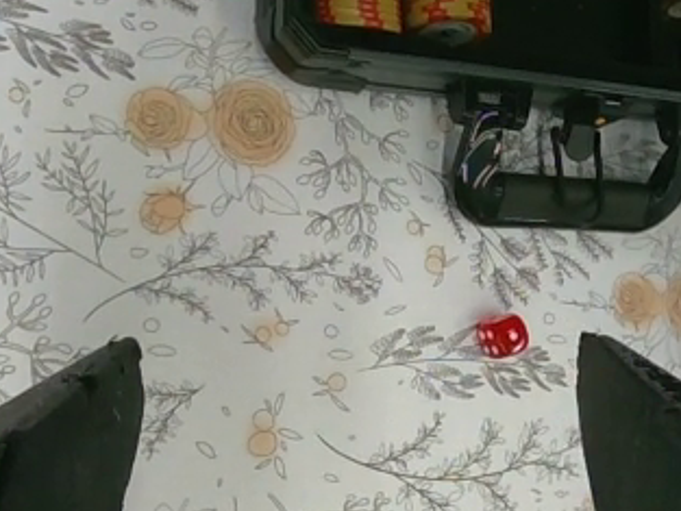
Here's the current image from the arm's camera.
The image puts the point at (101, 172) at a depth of 0.352m.
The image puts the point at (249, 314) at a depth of 0.370m.
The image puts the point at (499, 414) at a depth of 0.411m.
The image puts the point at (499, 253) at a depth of 0.419m.
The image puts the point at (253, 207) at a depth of 0.375m.
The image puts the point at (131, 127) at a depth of 0.358m.
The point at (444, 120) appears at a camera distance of 0.414m.
